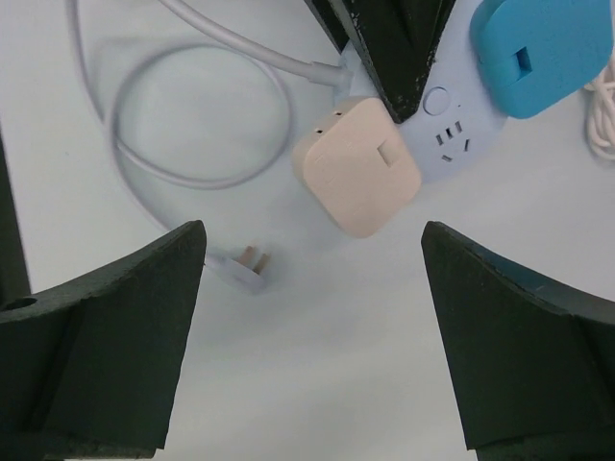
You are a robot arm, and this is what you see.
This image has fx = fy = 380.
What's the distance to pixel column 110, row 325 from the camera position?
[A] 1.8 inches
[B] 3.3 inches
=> [B] 3.3 inches
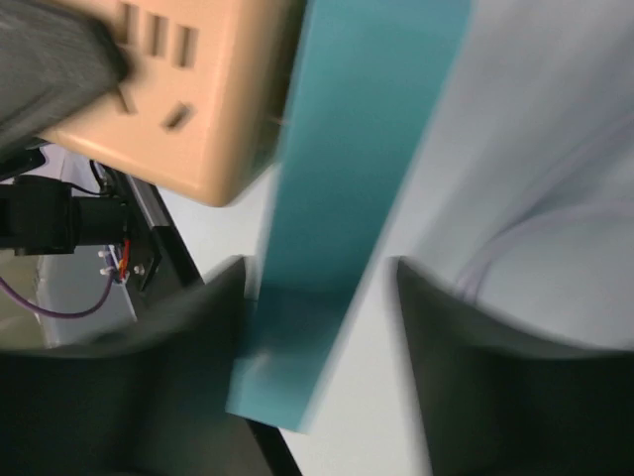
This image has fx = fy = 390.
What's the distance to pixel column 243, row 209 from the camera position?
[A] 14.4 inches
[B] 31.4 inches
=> [A] 14.4 inches
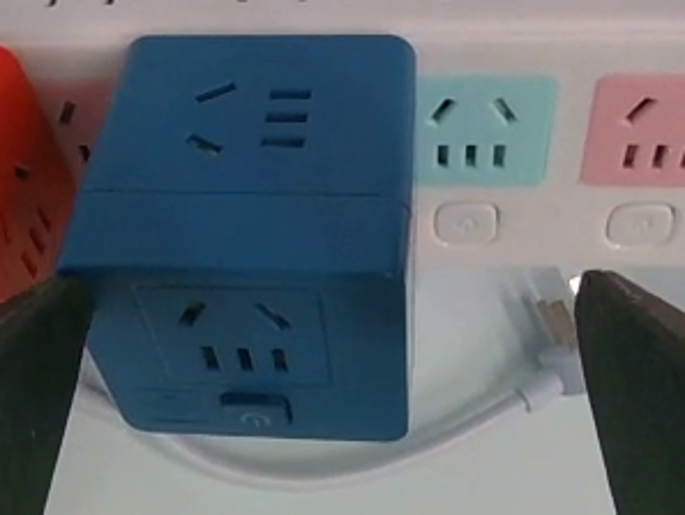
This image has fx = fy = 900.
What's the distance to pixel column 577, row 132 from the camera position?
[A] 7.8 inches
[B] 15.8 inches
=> [A] 7.8 inches
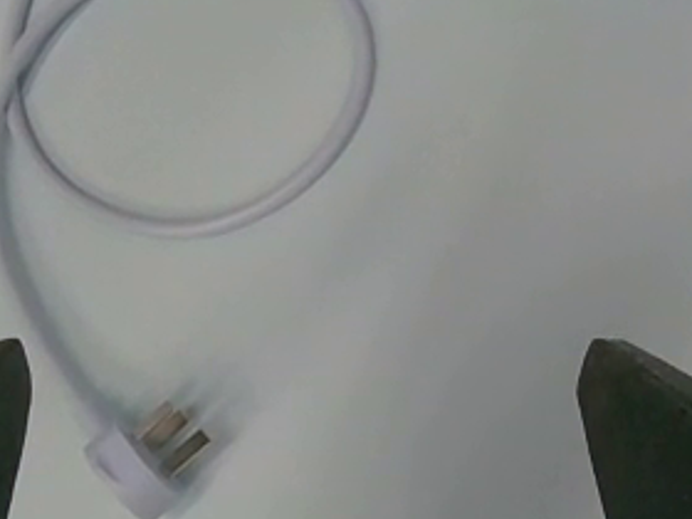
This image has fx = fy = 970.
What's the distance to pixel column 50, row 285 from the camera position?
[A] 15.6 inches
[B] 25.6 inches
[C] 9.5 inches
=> [A] 15.6 inches
